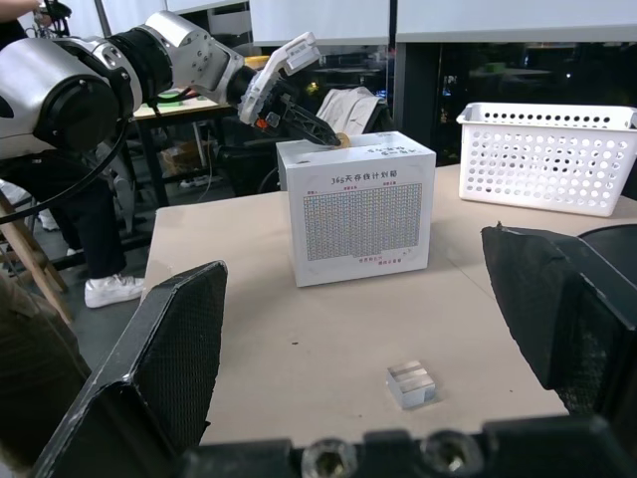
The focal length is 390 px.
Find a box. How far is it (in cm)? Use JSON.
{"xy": [361, 198], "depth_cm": 41.6}
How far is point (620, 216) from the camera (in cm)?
55.8
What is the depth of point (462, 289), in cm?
47.3
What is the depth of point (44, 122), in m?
0.277
